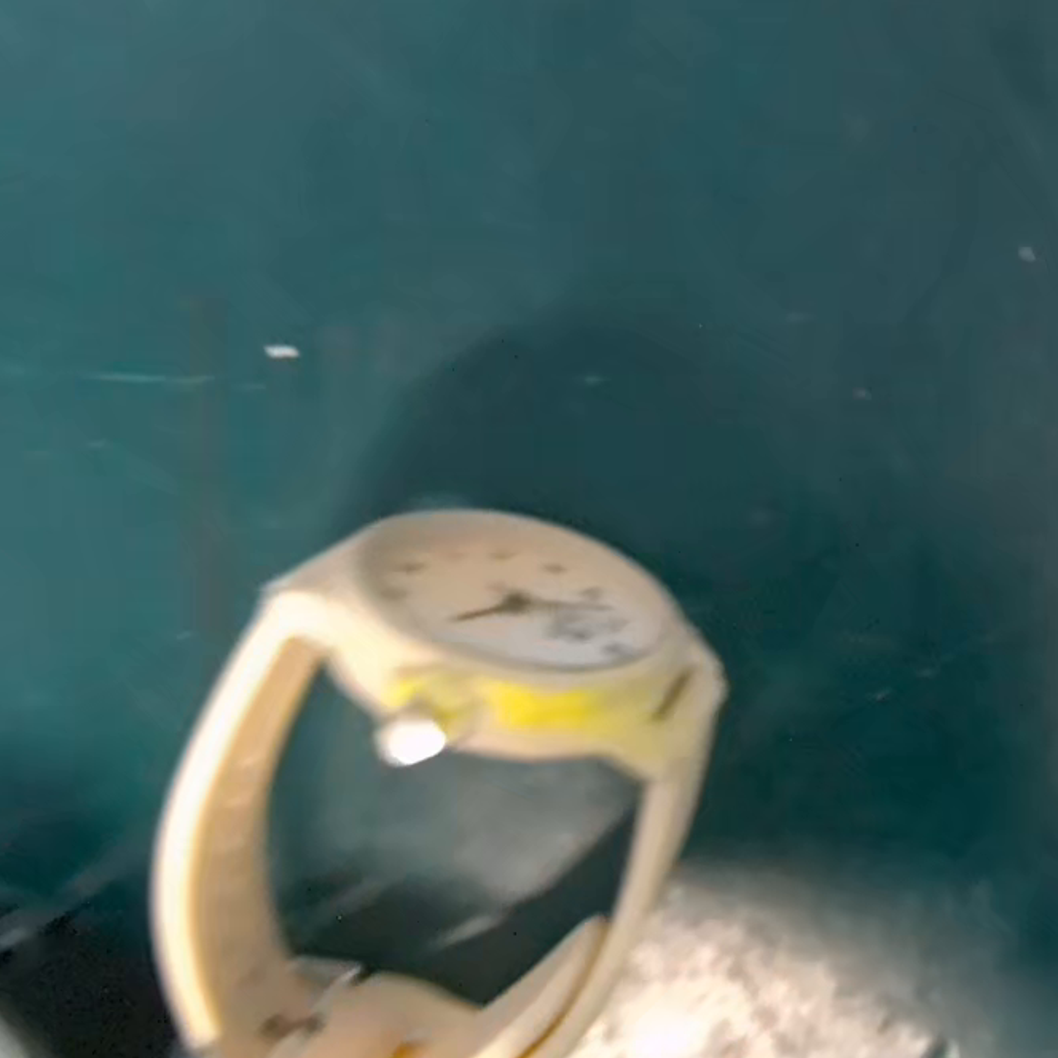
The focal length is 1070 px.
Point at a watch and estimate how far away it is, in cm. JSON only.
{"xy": [512, 646], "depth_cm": 9.5}
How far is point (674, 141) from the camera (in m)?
0.106
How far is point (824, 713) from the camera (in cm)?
11.2
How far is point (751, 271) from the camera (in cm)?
10.6
